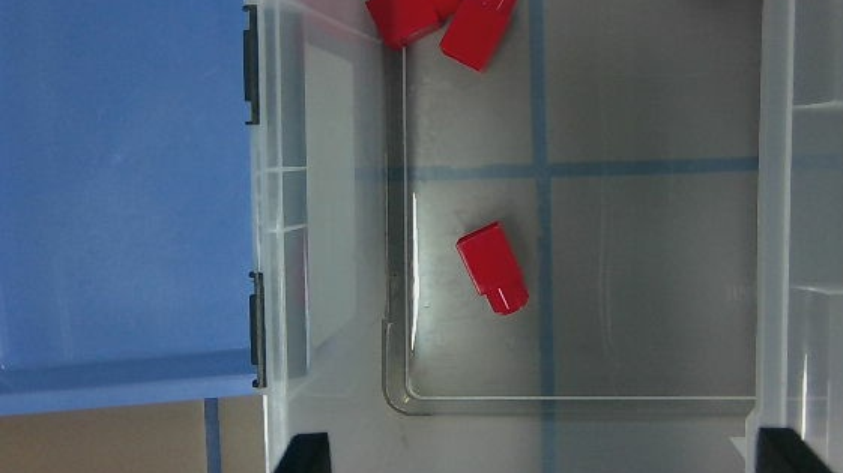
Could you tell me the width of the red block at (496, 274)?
about 3.0 cm
